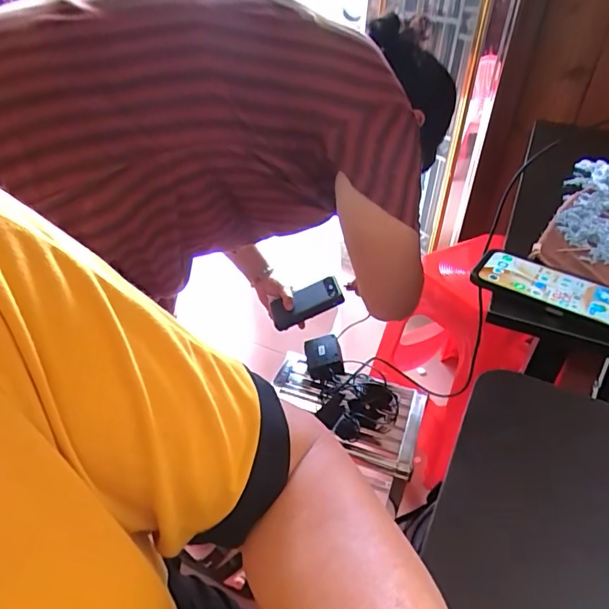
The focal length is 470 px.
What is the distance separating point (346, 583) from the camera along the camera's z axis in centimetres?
22.4

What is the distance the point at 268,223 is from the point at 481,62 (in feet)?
3.771

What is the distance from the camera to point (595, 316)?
0.468 m

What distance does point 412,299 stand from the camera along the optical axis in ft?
2.206

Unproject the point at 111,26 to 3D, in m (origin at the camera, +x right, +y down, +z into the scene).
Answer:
(-0.211, -0.304, 0.515)

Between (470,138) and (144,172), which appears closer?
(144,172)

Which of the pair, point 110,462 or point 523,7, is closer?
point 110,462

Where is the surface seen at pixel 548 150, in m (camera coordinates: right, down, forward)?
(0.427, -0.270, 0.826)

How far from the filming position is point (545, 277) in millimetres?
516

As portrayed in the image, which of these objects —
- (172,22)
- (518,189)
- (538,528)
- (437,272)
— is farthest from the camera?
(437,272)

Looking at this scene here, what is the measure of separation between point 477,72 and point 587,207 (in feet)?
3.248

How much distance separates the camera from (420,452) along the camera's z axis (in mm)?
1118

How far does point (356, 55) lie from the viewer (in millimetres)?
531

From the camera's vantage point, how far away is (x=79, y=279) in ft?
0.652

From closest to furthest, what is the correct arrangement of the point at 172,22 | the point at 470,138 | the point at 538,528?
the point at 538,528 → the point at 172,22 → the point at 470,138

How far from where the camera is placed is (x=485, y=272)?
0.523 metres

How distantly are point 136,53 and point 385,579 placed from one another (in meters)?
0.556

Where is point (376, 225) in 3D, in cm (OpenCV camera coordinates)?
(9.2, -10.2, 60.4)

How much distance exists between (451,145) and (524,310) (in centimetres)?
106.3

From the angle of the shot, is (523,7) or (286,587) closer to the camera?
(286,587)

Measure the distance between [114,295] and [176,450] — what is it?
0.258 feet

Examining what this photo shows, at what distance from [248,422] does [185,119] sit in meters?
0.410

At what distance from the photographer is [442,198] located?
1573 millimetres
